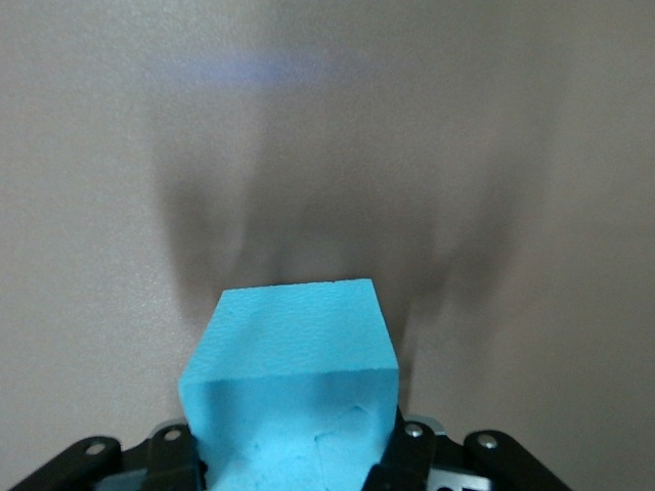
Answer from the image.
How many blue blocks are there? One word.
One
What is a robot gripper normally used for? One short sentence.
It is used to grasp and hold objects.
How far does the light blue block located at x=292, y=395 sit from the surface at x=322, y=447? Use centimeters. Number only.
1.9
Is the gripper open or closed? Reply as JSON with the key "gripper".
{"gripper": "open"}
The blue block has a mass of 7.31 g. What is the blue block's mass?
7.31 g
